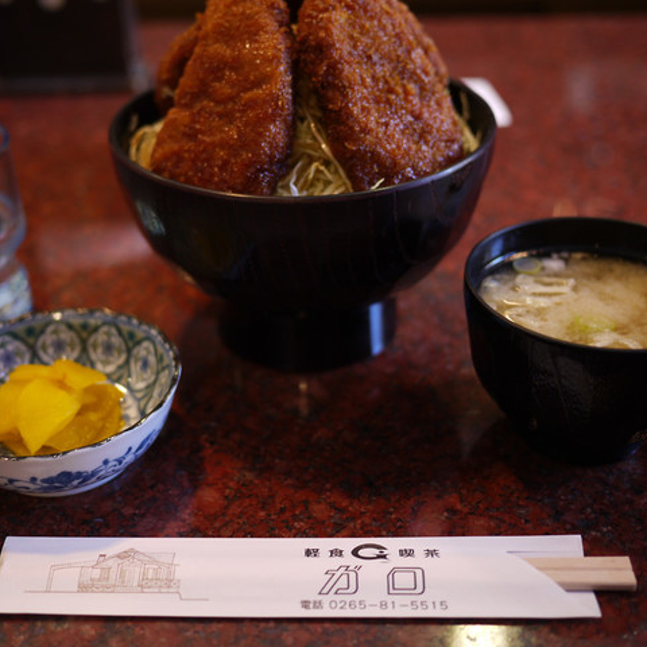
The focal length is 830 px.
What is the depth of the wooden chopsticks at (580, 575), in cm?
23.2
